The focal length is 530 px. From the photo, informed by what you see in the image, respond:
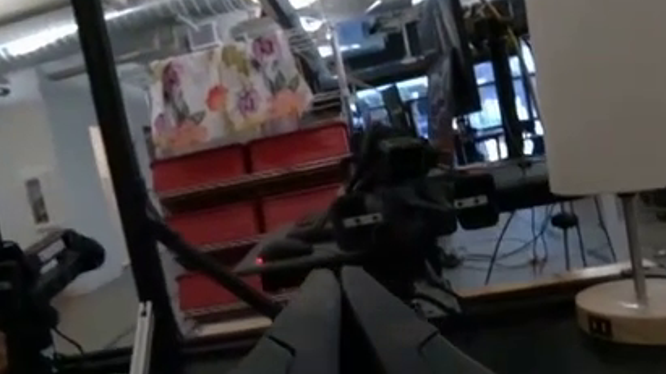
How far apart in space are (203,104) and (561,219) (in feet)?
5.43

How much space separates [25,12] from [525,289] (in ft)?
13.56

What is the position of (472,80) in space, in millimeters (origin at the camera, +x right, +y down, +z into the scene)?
(277, -215, 1106)

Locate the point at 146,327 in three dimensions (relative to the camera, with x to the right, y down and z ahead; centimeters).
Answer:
(-27.1, 20.5, 73.6)

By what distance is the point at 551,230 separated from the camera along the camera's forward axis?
4.523 feet

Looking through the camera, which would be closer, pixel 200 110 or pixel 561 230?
pixel 561 230

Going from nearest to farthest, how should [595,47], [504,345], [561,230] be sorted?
[595,47] → [504,345] → [561,230]

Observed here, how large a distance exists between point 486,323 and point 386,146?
29.7 cm

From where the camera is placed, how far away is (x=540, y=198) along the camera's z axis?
106.1cm

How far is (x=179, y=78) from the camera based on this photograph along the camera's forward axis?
2.43 m

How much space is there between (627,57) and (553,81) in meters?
0.07

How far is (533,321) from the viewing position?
2.354 ft

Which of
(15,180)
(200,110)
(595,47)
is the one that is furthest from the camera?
(15,180)

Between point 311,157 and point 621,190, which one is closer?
point 621,190

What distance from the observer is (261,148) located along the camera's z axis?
2.51 m

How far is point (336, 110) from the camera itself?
2612mm

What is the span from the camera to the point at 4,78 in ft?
11.89

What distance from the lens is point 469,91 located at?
110.6 cm

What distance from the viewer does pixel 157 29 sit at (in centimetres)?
395.1

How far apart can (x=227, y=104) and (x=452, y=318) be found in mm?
1915

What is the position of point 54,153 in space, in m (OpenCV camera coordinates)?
(-2.084, -0.257, 3.741)

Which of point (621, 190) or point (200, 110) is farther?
point (200, 110)

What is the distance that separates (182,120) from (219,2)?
1.75 meters
